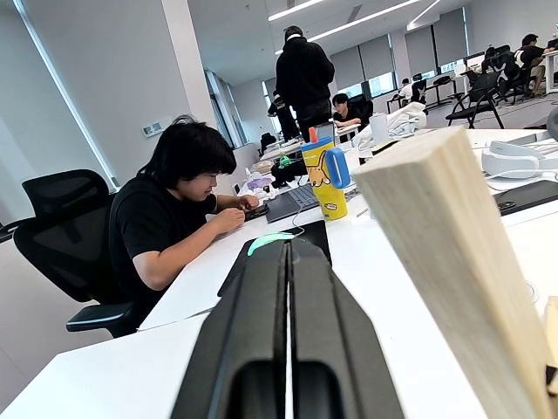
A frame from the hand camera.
Of the two, pixel 420,212 and pixel 468,374, which one is farther back? Use a full sentence.
=> Depth comparison of pixel 420,212 and pixel 468,374: the farther is pixel 468,374.
How far is pixel 296,293 from where the picture was taken? Tell me briefly.
=> Looking through the camera, pixel 296,293 is about 0.069 metres away.
What's the distance from my viewpoint to pixel 332,289? Tell me briefly.
=> Pixel 332,289 has a depth from the camera of 0.070 metres.
In three-dimensional space, how far apart are pixel 187,188 and pixel 508,282? Use a full sentence.
=> The real-world distance between pixel 187,188 and pixel 508,282 is approximately 0.928 metres.
What's the distance to pixel 508,282 from the camera position? Tell me briefly.
=> The picture puts pixel 508,282 at a depth of 0.081 metres.
Which is farther away in this picture, pixel 440,154 or pixel 187,188? Use a full sentence.
=> From the camera's viewpoint, the farther of pixel 440,154 and pixel 187,188 is pixel 187,188.
